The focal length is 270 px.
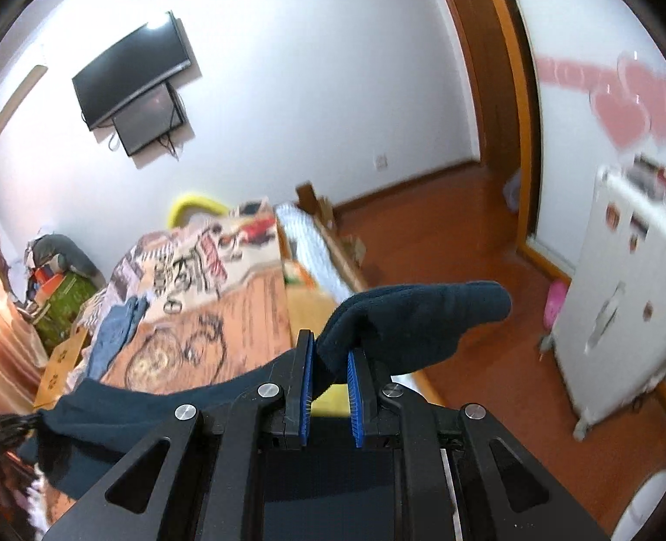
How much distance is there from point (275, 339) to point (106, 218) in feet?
5.684

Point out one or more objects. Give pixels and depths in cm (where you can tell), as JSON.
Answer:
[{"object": "pants", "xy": [404, 329], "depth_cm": 10.9}, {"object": "white appliance", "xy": [616, 316]}, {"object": "TV", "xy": [131, 69]}]

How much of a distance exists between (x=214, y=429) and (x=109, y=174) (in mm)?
1853

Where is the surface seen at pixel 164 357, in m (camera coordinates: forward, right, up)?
(0.397, -0.303, -0.156)

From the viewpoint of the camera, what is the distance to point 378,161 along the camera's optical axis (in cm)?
170.0

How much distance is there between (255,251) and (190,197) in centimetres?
116.0

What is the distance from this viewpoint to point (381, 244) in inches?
55.99

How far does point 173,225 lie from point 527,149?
1880 millimetres

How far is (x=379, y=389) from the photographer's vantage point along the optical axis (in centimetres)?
7.7

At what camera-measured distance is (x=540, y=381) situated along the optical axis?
2.012 feet

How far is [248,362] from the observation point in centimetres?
35.5

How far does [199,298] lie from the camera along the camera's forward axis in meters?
0.514

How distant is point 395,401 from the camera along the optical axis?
7.0cm

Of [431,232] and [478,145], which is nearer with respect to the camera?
[431,232]

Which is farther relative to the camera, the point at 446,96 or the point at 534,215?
the point at 446,96

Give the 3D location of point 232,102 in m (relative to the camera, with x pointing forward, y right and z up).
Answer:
(1.225, -0.559, 0.956)

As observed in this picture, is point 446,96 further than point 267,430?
Yes

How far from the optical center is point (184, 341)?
1.347 feet
